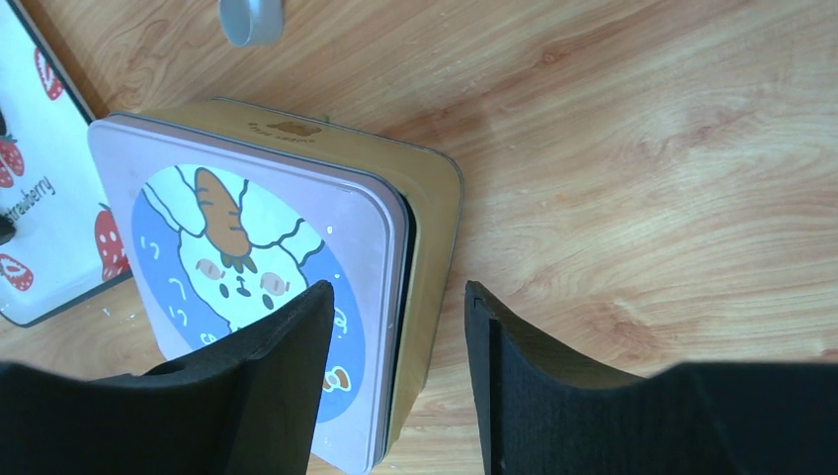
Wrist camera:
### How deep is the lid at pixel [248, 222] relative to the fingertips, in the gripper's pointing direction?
Around 2.1 in

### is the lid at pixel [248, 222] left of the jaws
Yes

